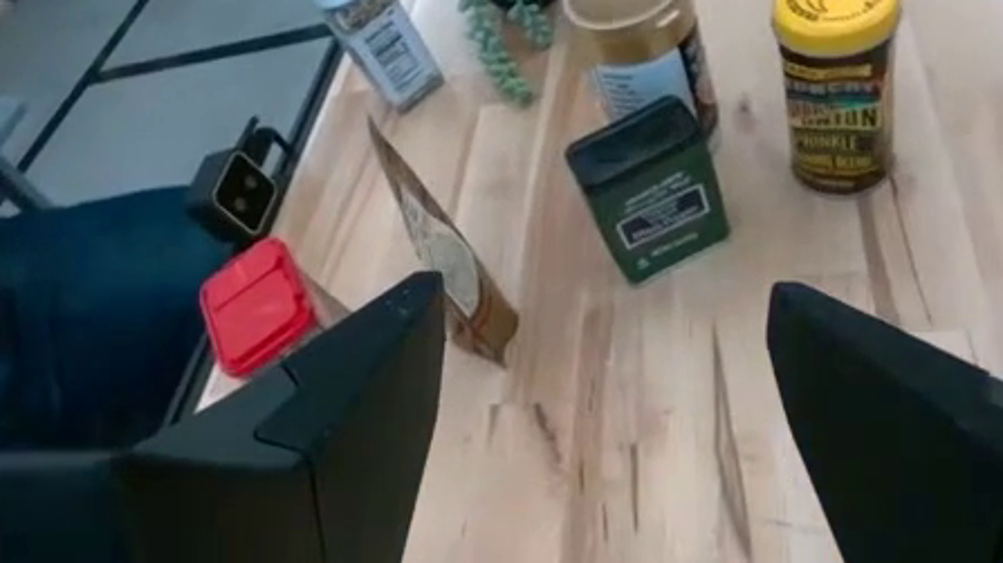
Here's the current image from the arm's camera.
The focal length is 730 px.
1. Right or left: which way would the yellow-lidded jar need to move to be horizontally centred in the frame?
Left
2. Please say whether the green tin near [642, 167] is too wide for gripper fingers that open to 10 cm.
No
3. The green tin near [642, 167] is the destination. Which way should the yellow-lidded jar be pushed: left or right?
Left
